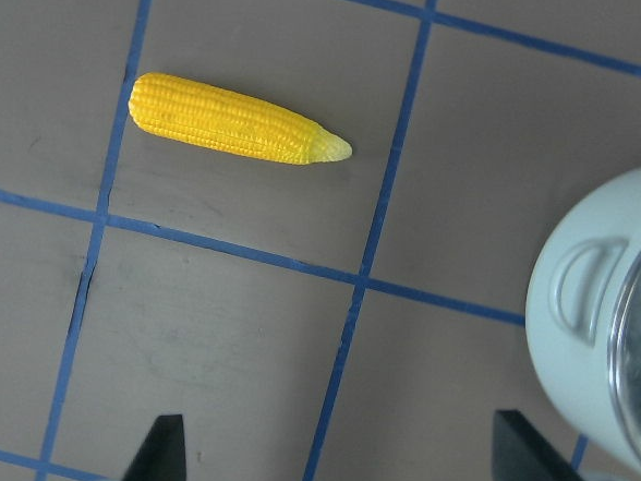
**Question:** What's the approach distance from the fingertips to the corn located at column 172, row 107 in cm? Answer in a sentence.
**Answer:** The corn is 25.4cm ahead.

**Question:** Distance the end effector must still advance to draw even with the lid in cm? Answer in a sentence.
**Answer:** It's 16.5cm.

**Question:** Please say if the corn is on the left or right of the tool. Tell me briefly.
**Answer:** Going by the photo, left.

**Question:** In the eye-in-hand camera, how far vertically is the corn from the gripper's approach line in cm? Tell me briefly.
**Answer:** About 13.9cm up.

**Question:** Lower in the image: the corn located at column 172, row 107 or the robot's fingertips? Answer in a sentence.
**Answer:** The robot's fingertips are lower in the image.

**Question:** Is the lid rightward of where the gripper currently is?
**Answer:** yes

